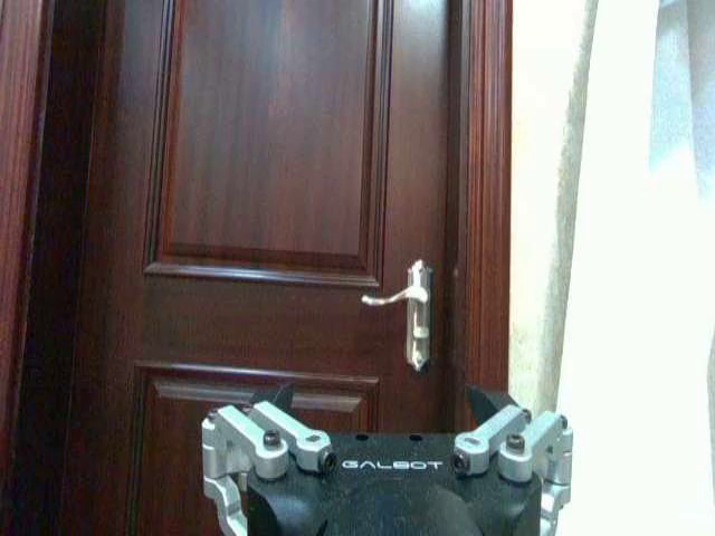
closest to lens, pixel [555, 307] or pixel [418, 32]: pixel [555, 307]
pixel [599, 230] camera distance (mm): 573
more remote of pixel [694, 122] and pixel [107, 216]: pixel [107, 216]
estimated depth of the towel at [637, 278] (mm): 567
